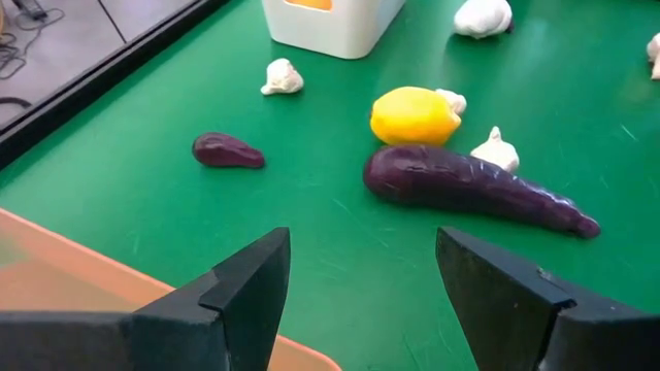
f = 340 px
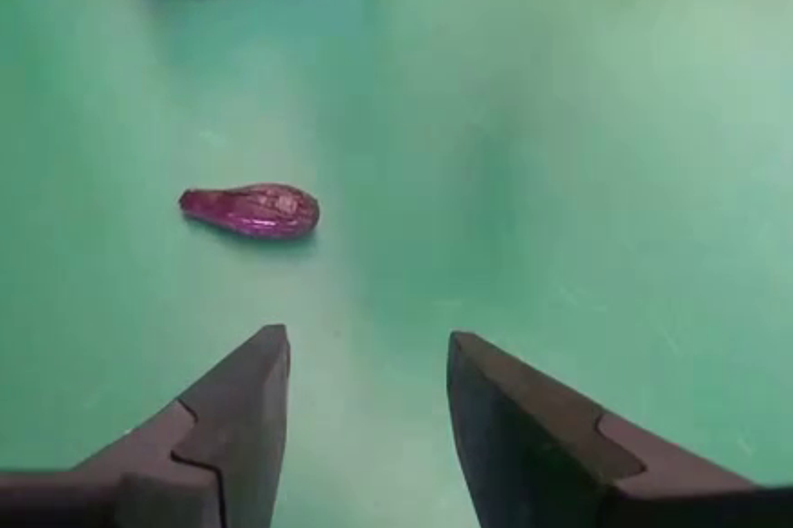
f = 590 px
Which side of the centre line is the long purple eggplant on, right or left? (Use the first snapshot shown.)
Right.
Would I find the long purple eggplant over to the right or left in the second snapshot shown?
Left.
